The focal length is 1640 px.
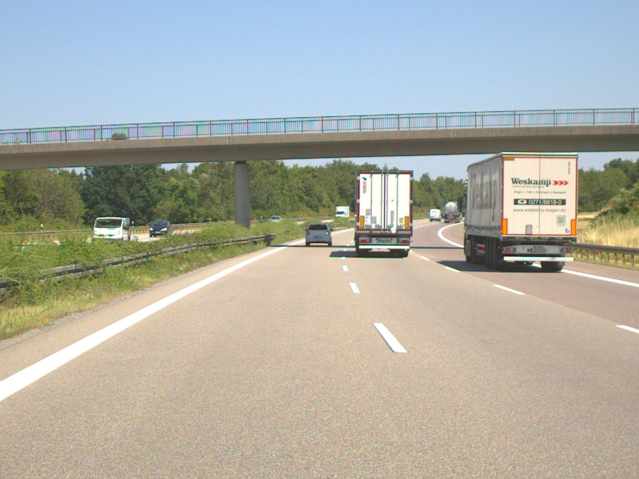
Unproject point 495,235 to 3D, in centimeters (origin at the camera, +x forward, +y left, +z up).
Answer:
(6520, -696, 17)

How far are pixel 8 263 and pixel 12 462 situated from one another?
16.9 meters

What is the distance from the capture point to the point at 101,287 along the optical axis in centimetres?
3385

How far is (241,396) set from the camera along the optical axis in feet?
47.1

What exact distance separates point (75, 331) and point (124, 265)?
19082 mm

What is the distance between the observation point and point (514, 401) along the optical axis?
14.2 meters

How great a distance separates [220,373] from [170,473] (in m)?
6.58

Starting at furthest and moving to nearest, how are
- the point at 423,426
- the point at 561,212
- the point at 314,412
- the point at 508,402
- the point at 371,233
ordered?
the point at 371,233, the point at 561,212, the point at 508,402, the point at 314,412, the point at 423,426

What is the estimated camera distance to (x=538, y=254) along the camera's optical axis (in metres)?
54.2

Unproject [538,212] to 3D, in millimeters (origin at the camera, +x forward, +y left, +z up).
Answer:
(54098, -7222, 900)

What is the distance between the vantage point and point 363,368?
17.3 meters

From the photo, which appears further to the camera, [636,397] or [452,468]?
[636,397]

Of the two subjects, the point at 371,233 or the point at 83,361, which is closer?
the point at 83,361

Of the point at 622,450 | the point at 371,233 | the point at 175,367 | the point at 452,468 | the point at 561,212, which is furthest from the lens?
the point at 371,233

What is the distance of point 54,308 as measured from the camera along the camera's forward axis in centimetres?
2645

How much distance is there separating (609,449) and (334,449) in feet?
6.31

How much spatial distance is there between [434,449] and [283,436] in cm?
121

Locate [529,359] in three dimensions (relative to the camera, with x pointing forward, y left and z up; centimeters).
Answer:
(1884, -241, -136)

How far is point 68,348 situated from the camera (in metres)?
19.6

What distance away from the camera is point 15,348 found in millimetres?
19372

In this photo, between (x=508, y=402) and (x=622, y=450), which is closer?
(x=622, y=450)

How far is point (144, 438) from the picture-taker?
1158 centimetres

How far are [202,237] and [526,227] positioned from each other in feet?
58.3
